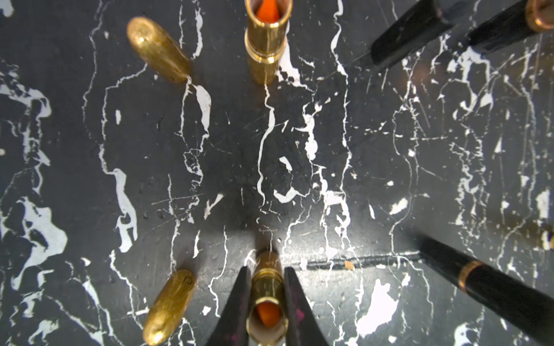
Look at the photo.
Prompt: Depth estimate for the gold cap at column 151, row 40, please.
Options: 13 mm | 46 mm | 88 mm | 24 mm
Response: 88 mm

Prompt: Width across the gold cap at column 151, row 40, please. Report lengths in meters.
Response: 0.017 m

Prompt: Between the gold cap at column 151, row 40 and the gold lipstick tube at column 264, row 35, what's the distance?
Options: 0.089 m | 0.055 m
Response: 0.055 m

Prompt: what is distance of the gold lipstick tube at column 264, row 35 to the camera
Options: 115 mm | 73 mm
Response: 73 mm

